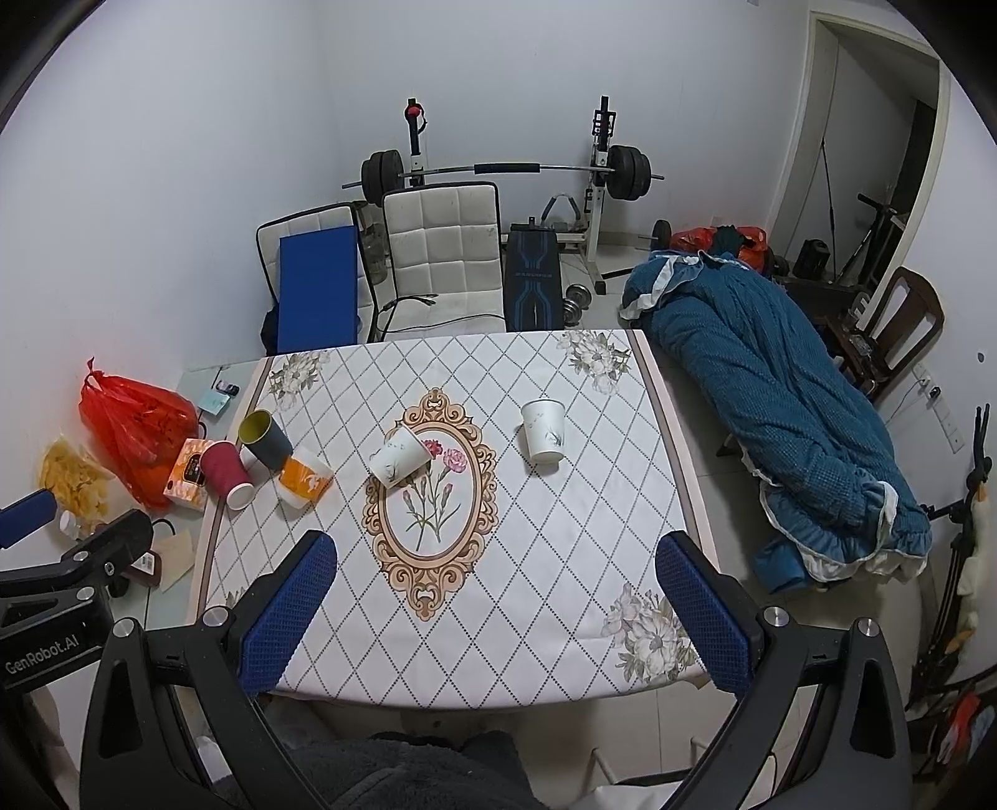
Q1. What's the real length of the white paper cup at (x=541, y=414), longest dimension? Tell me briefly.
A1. Around 10 cm long.

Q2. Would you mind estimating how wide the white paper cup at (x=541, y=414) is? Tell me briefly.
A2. 6 cm wide.

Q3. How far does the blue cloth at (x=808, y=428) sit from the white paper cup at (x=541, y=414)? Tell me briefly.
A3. Estimated: 105 cm.

